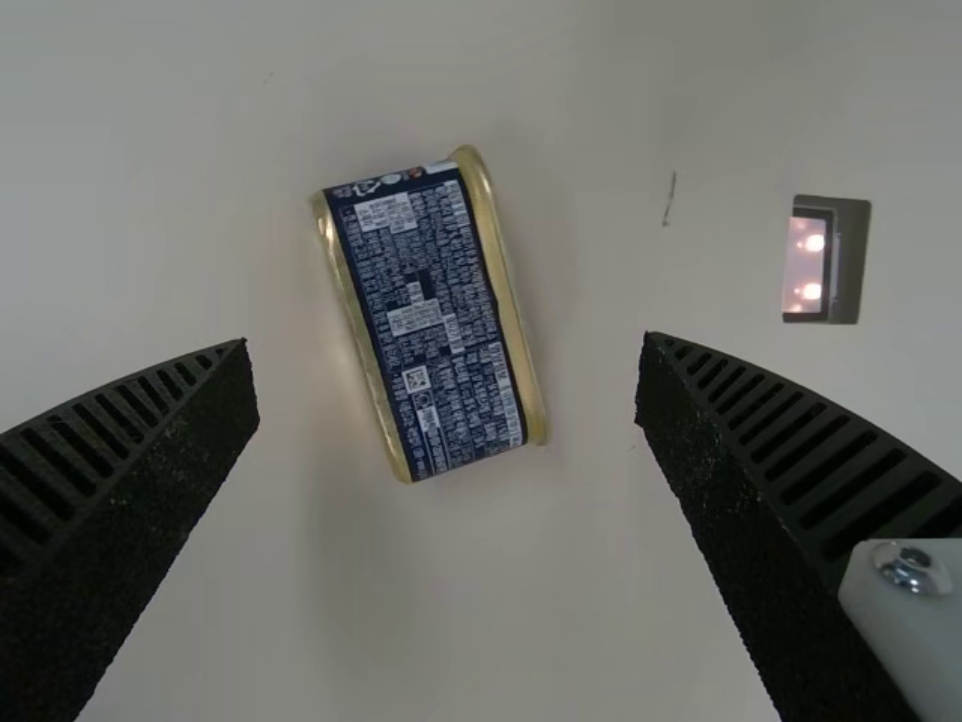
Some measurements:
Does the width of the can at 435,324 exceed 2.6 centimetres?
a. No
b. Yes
b

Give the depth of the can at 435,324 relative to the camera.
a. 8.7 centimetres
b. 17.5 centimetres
b

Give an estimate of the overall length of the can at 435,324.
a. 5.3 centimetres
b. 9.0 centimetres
b

